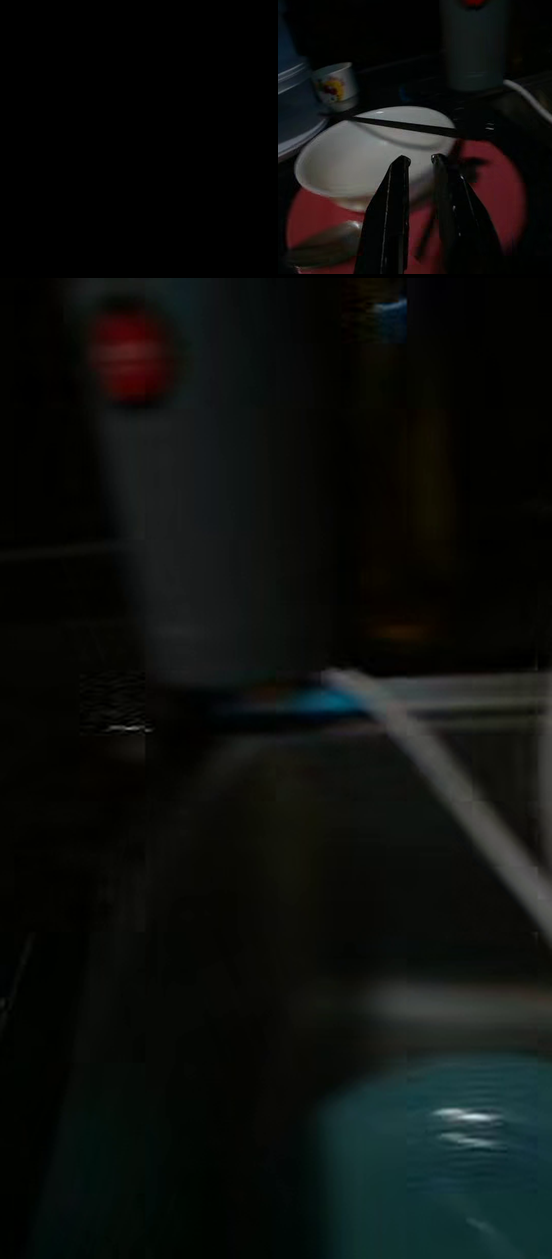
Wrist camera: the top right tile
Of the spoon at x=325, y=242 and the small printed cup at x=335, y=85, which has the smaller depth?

the spoon

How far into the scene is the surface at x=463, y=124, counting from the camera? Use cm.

approx. 36.0 cm

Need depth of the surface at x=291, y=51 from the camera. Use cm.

approx. 44.1 cm

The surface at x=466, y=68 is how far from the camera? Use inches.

approx. 17.1 in

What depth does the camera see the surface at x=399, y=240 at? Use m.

approx. 0.065 m

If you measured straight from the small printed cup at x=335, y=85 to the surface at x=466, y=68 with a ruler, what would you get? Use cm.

approx. 25.6 cm

